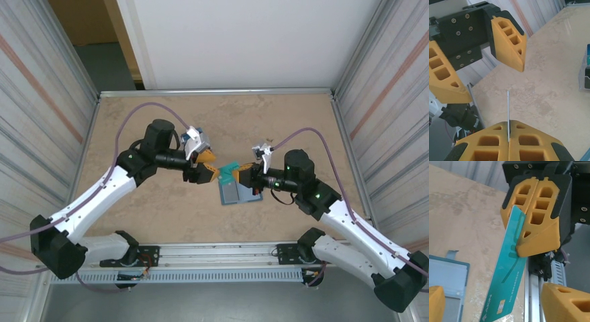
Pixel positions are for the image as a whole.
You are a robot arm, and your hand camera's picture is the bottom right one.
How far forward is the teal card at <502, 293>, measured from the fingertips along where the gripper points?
Looks like 2.0 centimetres.
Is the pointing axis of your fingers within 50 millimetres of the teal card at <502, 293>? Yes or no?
Yes
